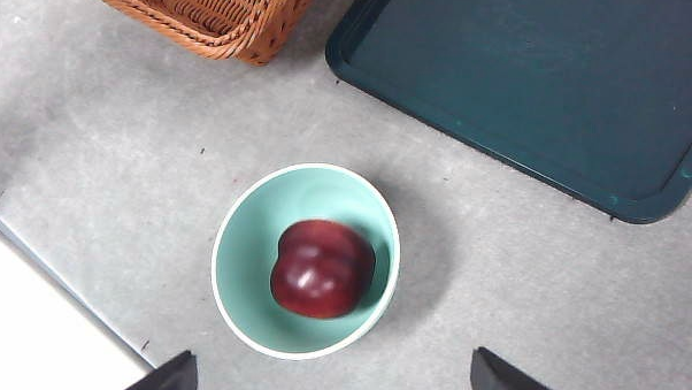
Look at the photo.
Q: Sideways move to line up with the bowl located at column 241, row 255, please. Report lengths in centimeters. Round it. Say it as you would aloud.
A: left six centimetres
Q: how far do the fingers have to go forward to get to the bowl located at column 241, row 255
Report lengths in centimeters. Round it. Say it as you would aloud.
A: twenty-two centimetres
